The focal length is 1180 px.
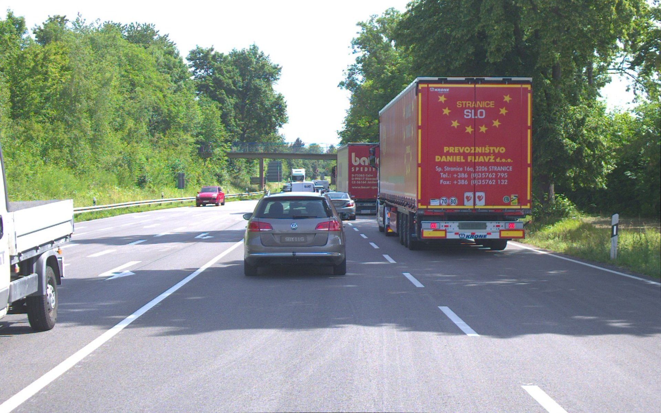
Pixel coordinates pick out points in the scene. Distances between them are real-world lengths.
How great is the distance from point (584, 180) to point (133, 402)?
122 feet

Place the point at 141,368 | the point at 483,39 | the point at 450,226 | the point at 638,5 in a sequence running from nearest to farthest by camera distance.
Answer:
the point at 141,368
the point at 450,226
the point at 638,5
the point at 483,39

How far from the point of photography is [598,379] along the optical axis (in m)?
9.35

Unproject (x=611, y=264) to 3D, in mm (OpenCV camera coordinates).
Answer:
(5770, 1253, 24024)

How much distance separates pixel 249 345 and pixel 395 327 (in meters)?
2.07

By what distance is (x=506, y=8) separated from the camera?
41.1 metres

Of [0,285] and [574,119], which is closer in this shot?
[0,285]

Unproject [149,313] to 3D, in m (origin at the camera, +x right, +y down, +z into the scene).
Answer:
(-2.18, 1.34, 14.38)

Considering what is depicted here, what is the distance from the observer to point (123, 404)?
8398mm

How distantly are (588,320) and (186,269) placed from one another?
10.3 meters

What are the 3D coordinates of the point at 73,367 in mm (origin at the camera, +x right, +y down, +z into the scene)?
(-2186, 1405, 10120)

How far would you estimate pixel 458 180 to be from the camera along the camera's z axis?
84.3 ft

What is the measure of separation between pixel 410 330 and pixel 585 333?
1841 mm

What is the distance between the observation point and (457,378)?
9488 mm

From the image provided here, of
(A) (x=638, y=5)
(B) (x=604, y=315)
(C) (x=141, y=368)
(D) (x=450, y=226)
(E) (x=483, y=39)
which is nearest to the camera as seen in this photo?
(C) (x=141, y=368)

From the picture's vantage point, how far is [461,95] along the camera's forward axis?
25.6 meters

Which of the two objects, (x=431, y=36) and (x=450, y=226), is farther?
(x=431, y=36)

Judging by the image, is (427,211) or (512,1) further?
(512,1)

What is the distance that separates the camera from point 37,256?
38.5ft

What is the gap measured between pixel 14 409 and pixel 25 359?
261 centimetres

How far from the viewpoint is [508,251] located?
28.7 m

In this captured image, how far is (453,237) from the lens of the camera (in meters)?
25.9

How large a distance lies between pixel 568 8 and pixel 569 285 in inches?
1071
